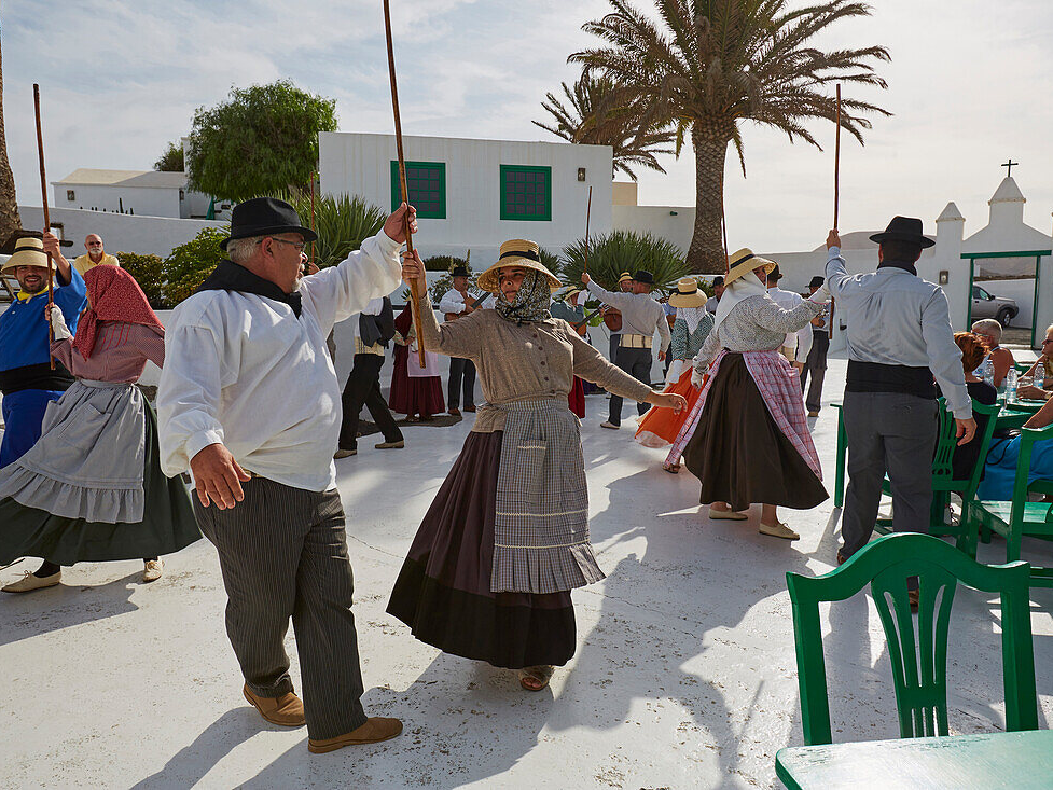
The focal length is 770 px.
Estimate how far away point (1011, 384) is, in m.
5.316
